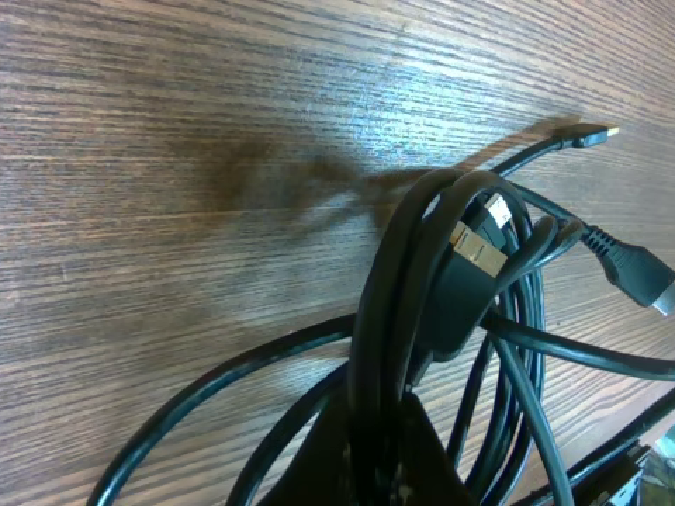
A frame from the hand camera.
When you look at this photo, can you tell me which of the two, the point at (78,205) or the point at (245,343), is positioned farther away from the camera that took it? The point at (245,343).
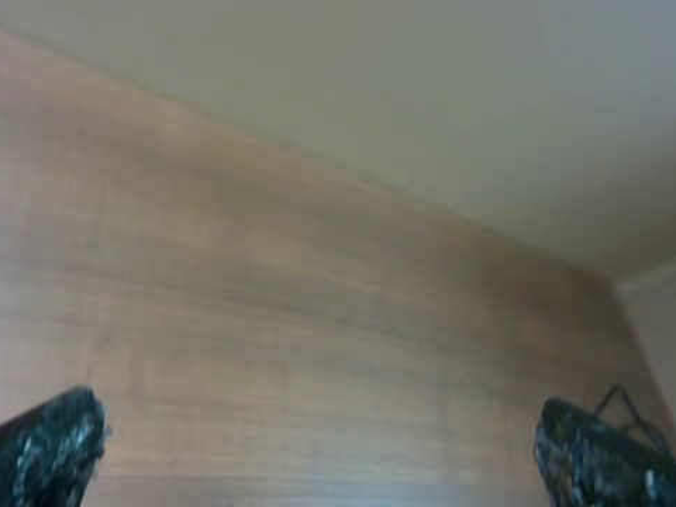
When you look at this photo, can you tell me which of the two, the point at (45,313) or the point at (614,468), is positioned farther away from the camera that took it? The point at (45,313).
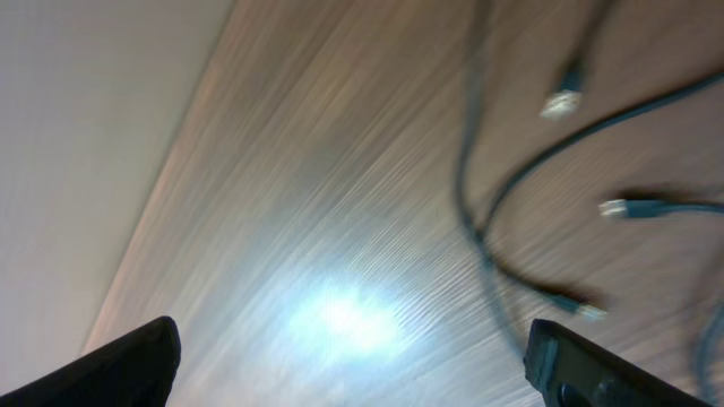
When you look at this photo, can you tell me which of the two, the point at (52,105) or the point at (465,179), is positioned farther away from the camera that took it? The point at (52,105).
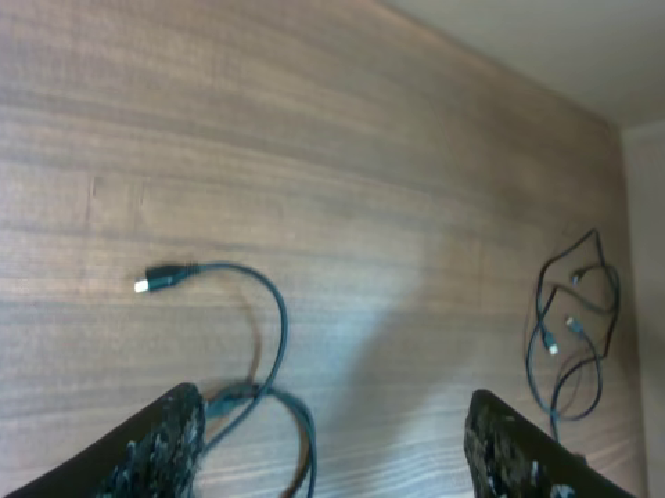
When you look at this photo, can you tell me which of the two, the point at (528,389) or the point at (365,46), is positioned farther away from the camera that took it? The point at (528,389).
